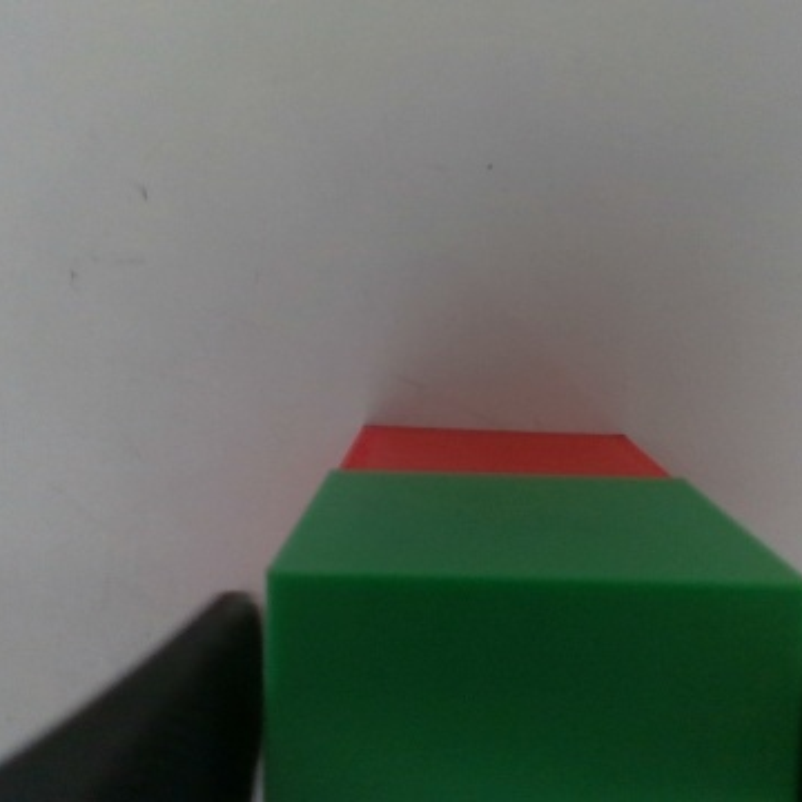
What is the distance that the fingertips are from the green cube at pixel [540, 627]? approx. 0.038 meters
